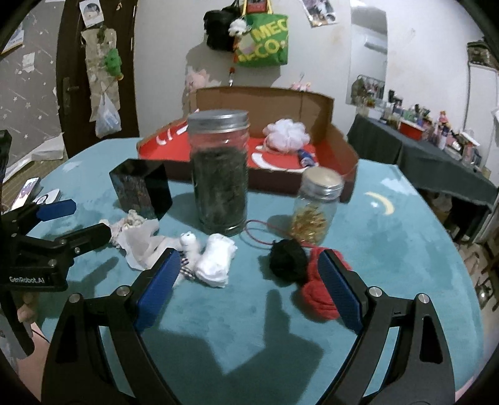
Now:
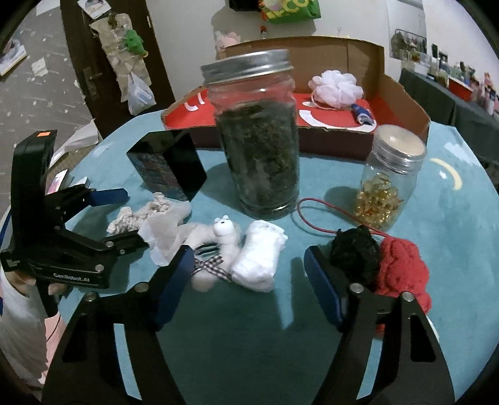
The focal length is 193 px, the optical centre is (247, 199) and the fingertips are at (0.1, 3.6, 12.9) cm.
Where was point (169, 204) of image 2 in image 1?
[141, 220]
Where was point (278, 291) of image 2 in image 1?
[231, 286]
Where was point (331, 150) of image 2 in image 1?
[274, 186]
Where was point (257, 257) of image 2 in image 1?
[215, 259]
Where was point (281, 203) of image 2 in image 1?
[232, 224]
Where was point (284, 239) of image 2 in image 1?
[235, 248]
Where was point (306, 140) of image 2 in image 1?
[253, 177]
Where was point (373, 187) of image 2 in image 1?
[304, 212]
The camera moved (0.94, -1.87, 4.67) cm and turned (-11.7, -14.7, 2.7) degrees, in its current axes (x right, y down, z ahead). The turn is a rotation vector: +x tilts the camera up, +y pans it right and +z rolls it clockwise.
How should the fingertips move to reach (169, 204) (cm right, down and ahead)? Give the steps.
Same point in image 1: (141, 220)
Lens distortion: too large to triangulate
Depth by eye ≈ 16.9 cm
Right of the camera ≈ -7.3 cm
Down from the camera ≈ 0.5 cm
Offset = (right, down, depth) - fingertips = (-7.3, 0.5, 16.9) - (0.1, 3.6, 12.9) = (-7.4, -3.1, 4.0) cm
Would the fingertips close on that exact spot? no
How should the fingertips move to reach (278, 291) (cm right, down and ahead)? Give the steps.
Same point in image 1: (231, 286)
Lens distortion: small
With the camera's turn undone = (231, 286) rotated by (11.7, 14.7, -2.7) degrees = (283, 242)
Shift in y = 242 - 291 = -49 px
Pixels from centre = 242 - 199 = 43 px
Depth = (focal length * move down - pixels from centre * move ahead) / shift = (193 * (-1.87) - 43 * 4.67) / (-49) = (-360.91 - 200.81) / (-49) = -561.72 / (-49) = 11.5 cm
Right of the camera ≈ 2.0 cm
Down from the camera ≈ 6.1 cm
Offset = (right, down, depth) - fingertips = (2.0, 6.1, 11.5) - (0.1, 3.6, 12.9) = (1.9, 2.5, -1.4) cm
Would the fingertips close on that exact spot? no
